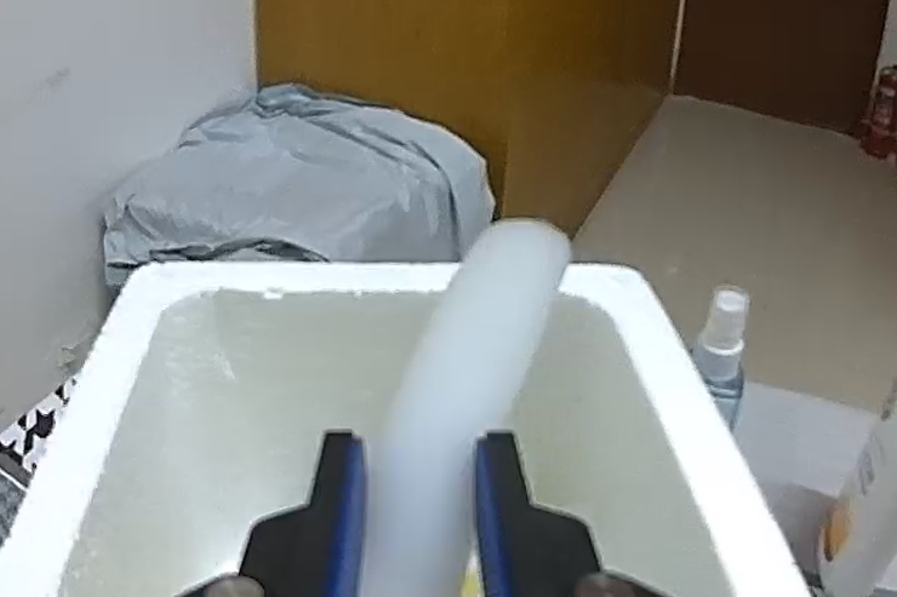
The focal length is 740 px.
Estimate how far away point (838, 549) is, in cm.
29.5
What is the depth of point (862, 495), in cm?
28.3
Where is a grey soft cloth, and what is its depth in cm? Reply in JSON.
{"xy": [287, 173], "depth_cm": 130.1}
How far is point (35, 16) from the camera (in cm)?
102.7
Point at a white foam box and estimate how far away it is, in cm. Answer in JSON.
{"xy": [213, 380], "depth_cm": 25.1}
